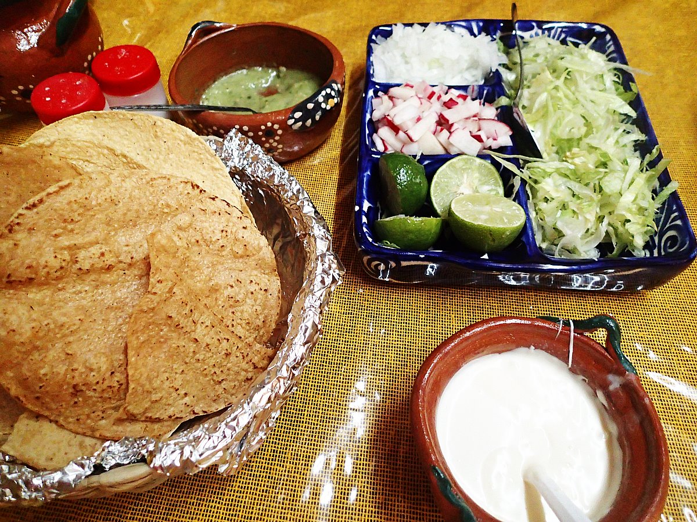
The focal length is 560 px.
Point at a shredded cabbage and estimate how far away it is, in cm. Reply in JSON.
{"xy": [585, 153], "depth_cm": 41.1}
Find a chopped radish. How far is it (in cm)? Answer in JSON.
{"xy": [435, 121], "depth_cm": 42.3}
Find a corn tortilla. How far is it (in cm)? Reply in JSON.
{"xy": [139, 149], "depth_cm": 33.9}
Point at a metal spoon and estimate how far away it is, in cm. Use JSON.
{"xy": [184, 108], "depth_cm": 39.6}
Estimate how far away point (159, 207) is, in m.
0.310
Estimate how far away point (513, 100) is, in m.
0.459
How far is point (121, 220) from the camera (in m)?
0.307
